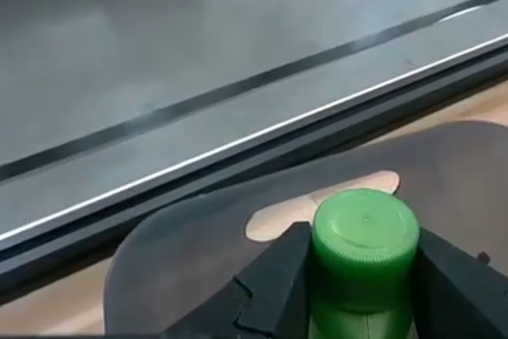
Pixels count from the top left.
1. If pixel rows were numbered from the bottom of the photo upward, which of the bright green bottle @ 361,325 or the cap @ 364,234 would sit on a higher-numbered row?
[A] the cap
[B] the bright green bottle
A
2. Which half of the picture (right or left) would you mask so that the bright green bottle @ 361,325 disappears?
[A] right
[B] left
A
